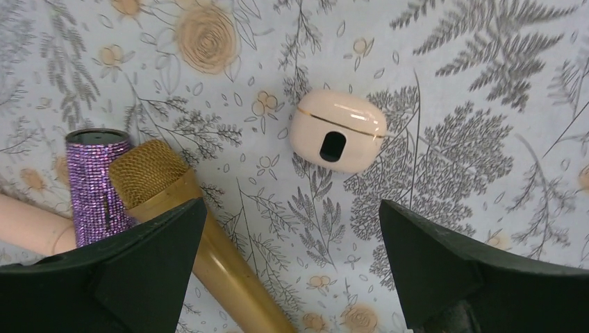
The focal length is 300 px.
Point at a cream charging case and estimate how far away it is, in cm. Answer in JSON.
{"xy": [338, 125], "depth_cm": 16.4}
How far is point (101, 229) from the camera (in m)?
0.207
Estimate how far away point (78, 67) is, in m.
0.203
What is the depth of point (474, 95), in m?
0.170
